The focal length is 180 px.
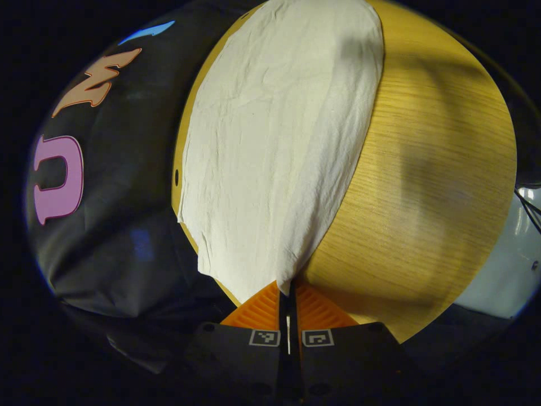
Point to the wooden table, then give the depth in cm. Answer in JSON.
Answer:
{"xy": [427, 186], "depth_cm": 6.1}

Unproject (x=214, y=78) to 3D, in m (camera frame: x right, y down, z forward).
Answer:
(-0.118, -0.273, 0.257)

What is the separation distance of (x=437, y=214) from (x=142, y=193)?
0.683m

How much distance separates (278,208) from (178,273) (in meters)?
0.612

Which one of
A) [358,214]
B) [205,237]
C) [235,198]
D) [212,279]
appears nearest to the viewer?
[358,214]

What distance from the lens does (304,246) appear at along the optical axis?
0.117m

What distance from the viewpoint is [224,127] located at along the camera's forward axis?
0.684 feet

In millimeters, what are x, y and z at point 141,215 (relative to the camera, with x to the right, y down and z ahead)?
(-451, 46, 509)

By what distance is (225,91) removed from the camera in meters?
0.215

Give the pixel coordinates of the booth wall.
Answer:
[117, 215]

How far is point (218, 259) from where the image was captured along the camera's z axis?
243mm

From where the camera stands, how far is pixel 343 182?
0.098m

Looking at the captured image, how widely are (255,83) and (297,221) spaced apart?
0.174m

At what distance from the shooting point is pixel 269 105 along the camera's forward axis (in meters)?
0.143

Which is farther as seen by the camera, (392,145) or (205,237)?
(205,237)

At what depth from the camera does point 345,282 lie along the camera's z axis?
101 millimetres

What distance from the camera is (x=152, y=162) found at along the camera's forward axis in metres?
0.502

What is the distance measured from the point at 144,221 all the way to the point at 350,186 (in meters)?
0.651

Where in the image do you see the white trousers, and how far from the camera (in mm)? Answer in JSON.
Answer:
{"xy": [275, 146], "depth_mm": 139}

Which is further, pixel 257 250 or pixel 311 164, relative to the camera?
pixel 257 250
